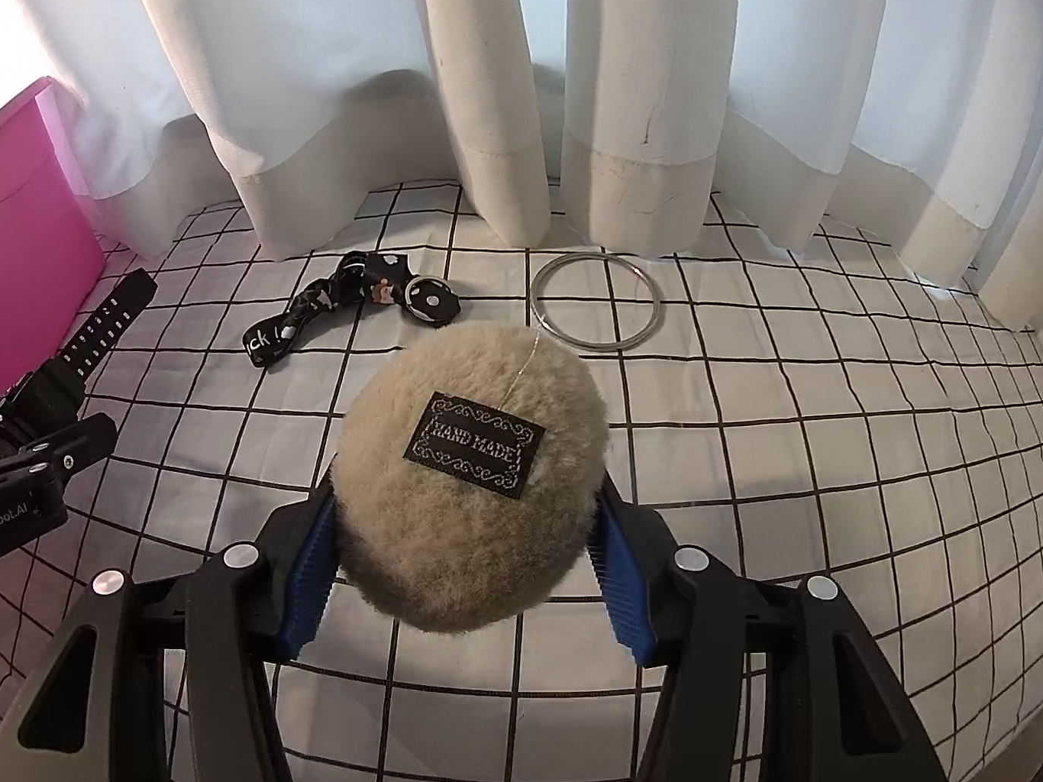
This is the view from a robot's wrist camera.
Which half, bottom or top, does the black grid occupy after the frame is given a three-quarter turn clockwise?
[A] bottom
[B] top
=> B
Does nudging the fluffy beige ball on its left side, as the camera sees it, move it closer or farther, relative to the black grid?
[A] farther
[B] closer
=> B
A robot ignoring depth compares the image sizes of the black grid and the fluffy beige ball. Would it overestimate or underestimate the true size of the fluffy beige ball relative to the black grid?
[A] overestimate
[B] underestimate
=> A
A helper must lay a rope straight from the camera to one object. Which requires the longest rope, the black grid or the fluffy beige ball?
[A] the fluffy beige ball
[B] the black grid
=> B
